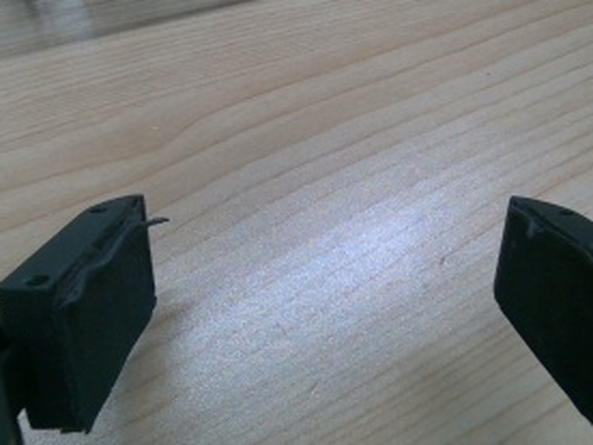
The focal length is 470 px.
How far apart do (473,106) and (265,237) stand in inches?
3.61

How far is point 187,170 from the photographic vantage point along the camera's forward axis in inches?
5.39

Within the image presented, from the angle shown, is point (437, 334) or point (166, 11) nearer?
point (437, 334)

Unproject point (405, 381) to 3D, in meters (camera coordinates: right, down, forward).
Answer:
(0.026, 0.039, 0.113)

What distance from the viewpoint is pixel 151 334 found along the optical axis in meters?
0.11

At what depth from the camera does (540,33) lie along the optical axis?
0.19 m

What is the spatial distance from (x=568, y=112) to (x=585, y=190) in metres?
0.04

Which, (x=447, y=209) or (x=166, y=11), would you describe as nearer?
(x=447, y=209)

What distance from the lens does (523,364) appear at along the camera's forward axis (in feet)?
0.39

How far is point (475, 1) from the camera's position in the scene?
19.8 centimetres

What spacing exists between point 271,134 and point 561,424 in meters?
0.11

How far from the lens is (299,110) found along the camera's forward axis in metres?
0.15

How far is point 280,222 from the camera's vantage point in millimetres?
132

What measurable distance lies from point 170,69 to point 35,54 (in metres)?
0.04

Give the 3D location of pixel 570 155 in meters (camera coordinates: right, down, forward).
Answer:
(0.093, -0.023, 0.158)

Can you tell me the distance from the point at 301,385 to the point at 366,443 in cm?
1.9

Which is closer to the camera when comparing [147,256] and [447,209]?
[147,256]

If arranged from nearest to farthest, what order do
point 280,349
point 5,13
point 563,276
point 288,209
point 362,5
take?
point 563,276 → point 280,349 → point 288,209 → point 5,13 → point 362,5

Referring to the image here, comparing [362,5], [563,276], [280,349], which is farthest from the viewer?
[362,5]

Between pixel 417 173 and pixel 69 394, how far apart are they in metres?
0.11

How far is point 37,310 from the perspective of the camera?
6.5 centimetres

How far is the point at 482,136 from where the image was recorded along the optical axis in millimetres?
158

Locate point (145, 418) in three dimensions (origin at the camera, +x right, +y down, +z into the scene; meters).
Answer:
(-0.034, 0.043, 0.102)
